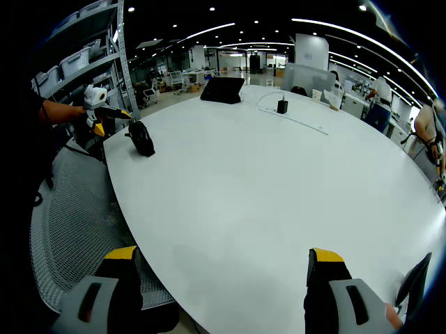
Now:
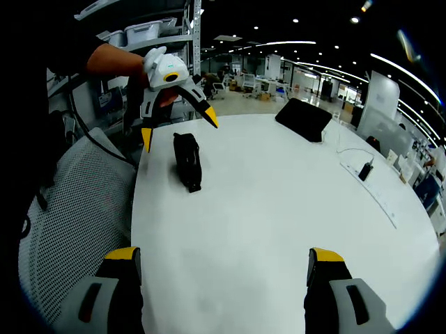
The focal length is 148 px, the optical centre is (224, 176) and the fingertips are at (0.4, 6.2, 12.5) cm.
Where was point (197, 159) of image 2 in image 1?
[147, 135]
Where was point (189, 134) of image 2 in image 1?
[138, 121]
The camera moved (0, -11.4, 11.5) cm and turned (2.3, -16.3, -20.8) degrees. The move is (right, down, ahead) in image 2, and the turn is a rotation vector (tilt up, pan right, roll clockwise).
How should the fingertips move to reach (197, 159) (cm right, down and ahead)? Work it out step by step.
Match in image 1: (147, 135)
Lens distortion: too large to triangulate
Estimated depth ≈ 27.1 cm
Right of the camera = (x − centre x) × depth / focal length = (197 − 224) × 27.1 / 148 = -4.9 cm
Down from the camera = (y − centre y) × depth / focal length = (159 − 176) × 27.1 / 148 = -3.1 cm
Offset = (right, down, depth) − fingertips = (-4.9, -3.1, 27.1) − (0.4, 6.2, 12.5) = (-5.3, -9.3, 14.6) cm
Between the fingers? no
